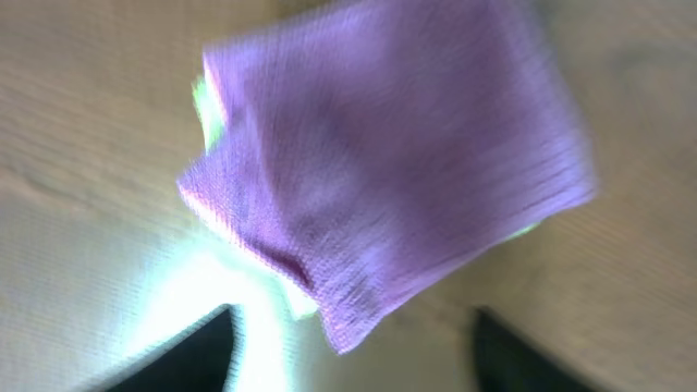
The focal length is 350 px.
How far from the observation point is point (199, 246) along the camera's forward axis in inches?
9.65

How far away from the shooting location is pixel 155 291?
0.24m

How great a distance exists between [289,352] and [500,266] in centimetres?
17.5

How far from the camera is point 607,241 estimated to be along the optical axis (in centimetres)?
28.8

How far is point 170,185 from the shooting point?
9.41 inches

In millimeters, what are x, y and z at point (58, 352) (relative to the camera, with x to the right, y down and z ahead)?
(-200, 107, 240)

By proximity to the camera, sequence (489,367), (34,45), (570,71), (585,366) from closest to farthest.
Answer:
(489,367) < (34,45) < (570,71) < (585,366)

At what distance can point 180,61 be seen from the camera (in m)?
0.23

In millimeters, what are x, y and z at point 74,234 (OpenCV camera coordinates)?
(-185, 25, 234)

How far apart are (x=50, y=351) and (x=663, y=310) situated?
0.48m

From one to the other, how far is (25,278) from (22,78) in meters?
0.13

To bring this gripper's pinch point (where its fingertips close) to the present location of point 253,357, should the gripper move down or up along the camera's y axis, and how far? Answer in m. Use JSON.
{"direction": "down", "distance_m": 0.085}

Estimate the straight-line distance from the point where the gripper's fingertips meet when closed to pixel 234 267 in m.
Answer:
0.18

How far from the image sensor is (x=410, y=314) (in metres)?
0.27

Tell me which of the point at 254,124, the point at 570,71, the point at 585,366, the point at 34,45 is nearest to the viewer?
the point at 254,124

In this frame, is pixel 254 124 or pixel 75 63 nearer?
pixel 254 124

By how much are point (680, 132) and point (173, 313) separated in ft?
1.38

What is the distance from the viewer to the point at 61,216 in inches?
9.11

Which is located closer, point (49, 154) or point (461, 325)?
point (49, 154)

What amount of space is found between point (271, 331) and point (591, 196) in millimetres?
272

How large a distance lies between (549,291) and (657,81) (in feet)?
0.62

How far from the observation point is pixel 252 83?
5.96 inches

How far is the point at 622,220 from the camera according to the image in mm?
289

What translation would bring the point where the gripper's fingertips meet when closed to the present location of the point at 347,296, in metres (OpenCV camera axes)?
(0.000, 0.012, 0.067)

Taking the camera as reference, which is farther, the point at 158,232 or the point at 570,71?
the point at 570,71

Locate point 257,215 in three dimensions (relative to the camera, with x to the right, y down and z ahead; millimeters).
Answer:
(-40, 8, 150)

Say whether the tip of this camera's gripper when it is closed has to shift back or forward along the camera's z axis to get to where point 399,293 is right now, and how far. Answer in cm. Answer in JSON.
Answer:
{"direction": "forward", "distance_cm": 7.2}
